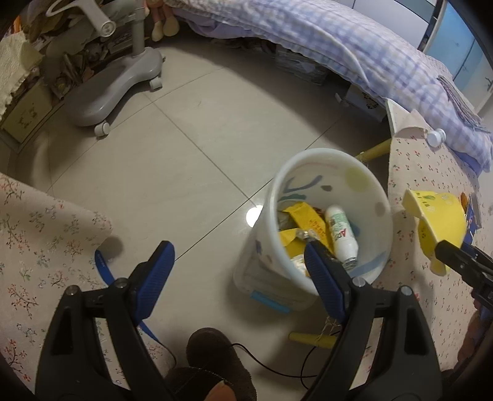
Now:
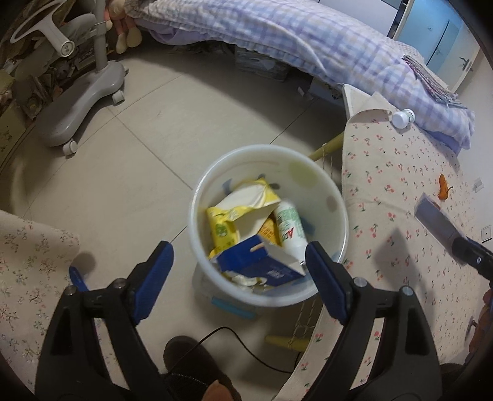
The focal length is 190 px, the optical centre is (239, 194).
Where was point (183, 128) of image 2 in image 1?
[225, 121]
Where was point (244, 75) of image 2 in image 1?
[283, 75]
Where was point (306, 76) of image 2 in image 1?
[345, 83]
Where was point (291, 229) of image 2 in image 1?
[344, 229]
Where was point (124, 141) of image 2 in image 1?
[162, 127]
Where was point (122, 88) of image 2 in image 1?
[159, 75]
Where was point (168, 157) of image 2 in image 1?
[208, 148]
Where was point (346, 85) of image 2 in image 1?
[388, 100]
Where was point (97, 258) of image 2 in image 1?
[125, 244]
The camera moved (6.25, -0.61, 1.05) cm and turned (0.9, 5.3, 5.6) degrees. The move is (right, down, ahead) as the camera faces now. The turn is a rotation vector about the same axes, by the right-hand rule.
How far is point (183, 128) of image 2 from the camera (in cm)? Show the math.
Match in image 1: (225, 121)
Lens distortion: too large to triangulate
Estimated depth ≈ 62.2 cm
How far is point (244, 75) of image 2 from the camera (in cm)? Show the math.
Match in image 1: (283, 75)
Lens distortion: too large to triangulate
Estimated depth ≈ 79.4 cm
